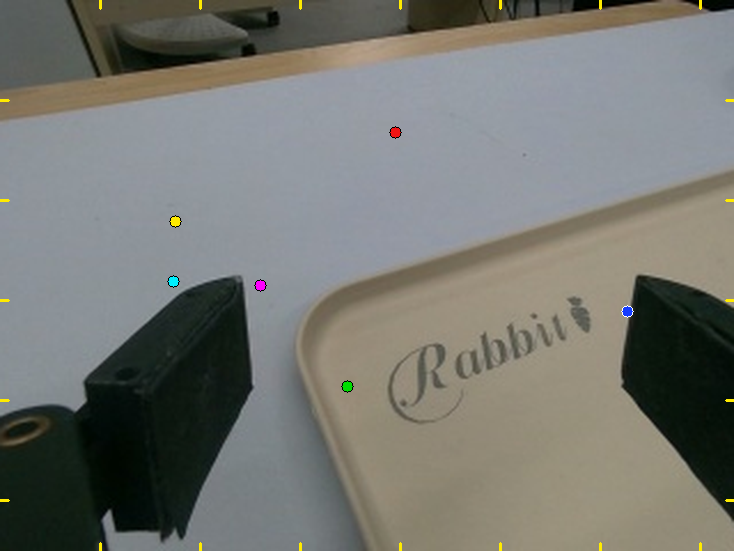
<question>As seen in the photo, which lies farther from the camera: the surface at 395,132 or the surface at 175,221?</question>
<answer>The surface at 395,132.</answer>
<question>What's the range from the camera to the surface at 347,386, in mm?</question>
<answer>Roughly 196 millimeters.</answer>
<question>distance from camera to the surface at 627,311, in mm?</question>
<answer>Roughly 223 millimeters.</answer>
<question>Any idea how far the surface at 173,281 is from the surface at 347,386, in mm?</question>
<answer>Roughly 101 millimeters.</answer>
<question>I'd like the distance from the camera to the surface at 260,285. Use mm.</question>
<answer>Roughly 236 millimeters.</answer>
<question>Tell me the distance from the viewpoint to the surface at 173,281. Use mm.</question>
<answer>Roughly 237 millimeters.</answer>
